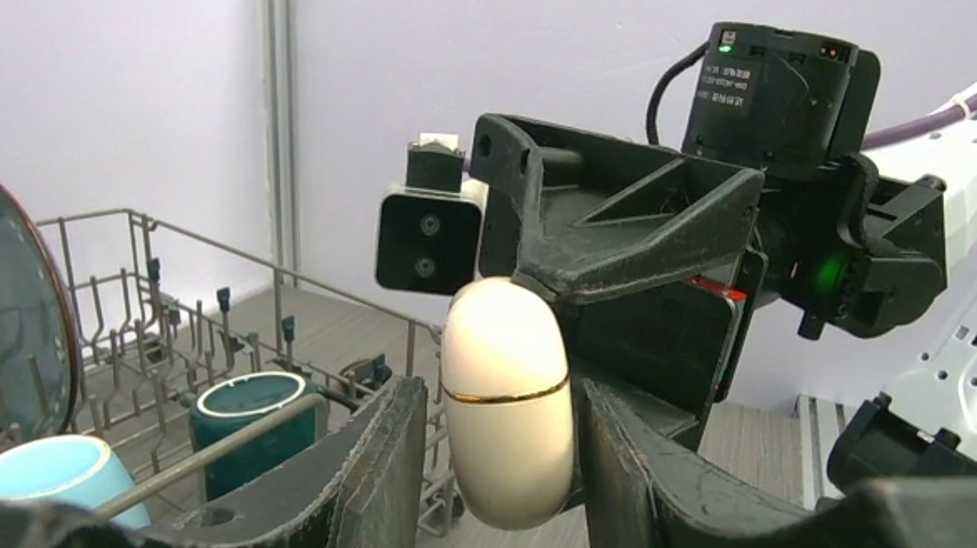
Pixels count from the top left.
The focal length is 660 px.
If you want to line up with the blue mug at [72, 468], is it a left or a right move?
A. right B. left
B.
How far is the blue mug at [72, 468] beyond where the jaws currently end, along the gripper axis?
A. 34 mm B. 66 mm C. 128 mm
B.
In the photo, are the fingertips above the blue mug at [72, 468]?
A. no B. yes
B.
